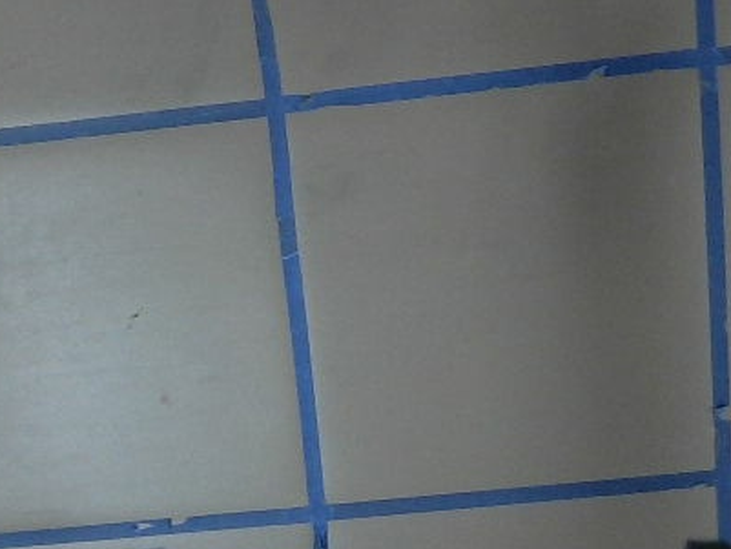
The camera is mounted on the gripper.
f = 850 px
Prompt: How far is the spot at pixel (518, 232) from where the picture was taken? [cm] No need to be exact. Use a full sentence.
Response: The scene depth at the spot at pixel (518, 232) is 48 centimeters.

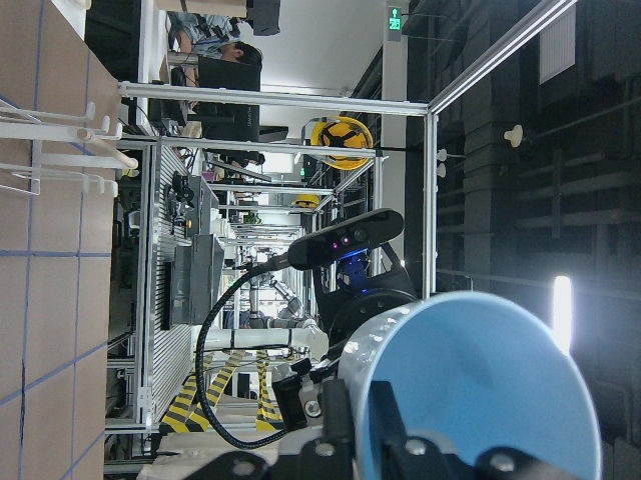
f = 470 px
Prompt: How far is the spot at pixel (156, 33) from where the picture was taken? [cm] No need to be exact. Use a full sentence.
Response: The scene depth at the spot at pixel (156, 33) is 206 centimeters.

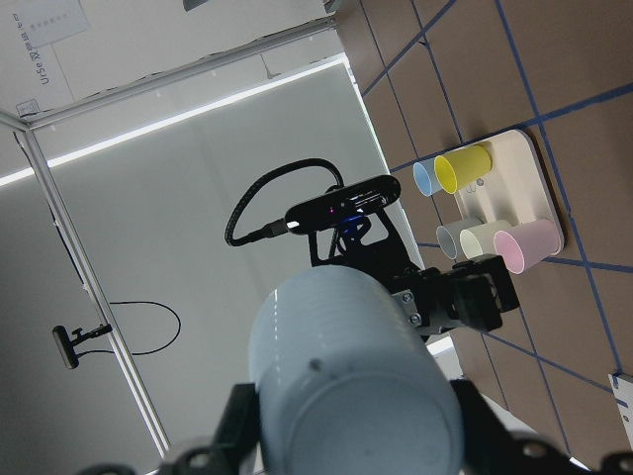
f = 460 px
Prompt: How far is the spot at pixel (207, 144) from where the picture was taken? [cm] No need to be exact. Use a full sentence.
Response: The scene depth at the spot at pixel (207, 144) is 225 centimeters.

